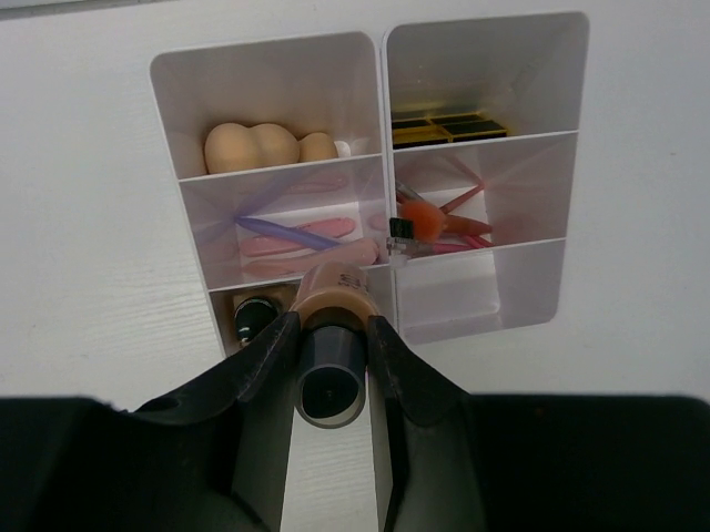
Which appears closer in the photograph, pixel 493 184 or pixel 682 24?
pixel 493 184

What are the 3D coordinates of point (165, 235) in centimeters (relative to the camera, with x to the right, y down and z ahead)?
(-12.8, -2.6, 30.0)

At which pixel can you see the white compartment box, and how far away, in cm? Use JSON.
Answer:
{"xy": [477, 316], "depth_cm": 31.2}

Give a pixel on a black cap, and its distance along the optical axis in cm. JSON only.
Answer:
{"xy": [330, 380], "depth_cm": 11.4}

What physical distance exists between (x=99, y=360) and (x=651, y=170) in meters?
0.43

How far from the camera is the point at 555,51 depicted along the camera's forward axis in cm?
20.8

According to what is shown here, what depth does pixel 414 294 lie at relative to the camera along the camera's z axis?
0.31 meters

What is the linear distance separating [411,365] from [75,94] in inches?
12.62

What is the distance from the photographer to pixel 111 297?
296 millimetres

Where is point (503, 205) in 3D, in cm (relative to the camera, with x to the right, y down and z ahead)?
(10.2, -4.5, 28.9)

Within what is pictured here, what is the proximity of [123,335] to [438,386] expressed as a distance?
27.5cm

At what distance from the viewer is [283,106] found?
0.23 m

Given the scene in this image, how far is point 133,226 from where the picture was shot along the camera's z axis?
29.8cm

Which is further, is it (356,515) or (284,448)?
(356,515)

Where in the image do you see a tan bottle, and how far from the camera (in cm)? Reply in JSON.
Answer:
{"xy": [335, 297], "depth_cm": 14.4}

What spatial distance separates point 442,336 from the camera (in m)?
0.29

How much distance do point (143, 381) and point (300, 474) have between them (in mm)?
126

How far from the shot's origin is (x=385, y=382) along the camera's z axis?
87mm

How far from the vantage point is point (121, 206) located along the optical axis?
0.30 metres

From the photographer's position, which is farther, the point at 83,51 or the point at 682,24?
the point at 682,24
